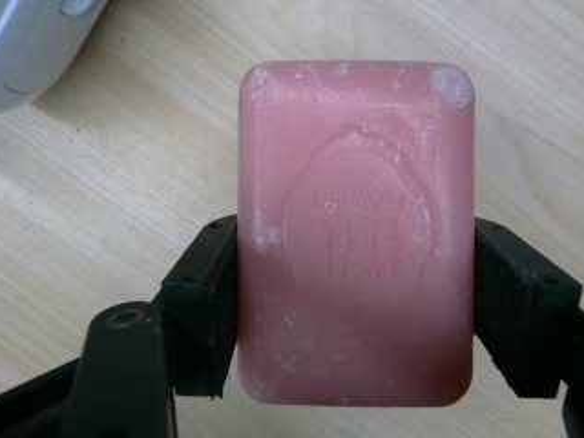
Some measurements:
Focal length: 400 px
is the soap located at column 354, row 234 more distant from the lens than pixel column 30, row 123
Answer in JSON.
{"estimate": false}
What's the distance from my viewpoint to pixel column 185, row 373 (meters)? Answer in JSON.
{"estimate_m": 0.076}
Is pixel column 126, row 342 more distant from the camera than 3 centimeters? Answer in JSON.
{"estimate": true}
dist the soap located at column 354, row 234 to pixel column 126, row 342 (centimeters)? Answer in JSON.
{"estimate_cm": 4.6}
